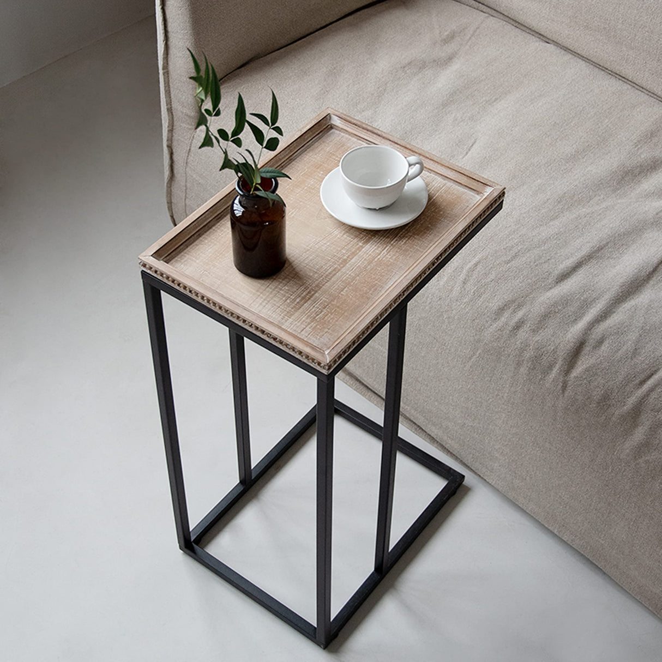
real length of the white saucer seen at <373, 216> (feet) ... 0.5
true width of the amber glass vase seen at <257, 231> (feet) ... 0.2
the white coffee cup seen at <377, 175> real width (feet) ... 0.3
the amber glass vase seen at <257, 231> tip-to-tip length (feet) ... 0.4
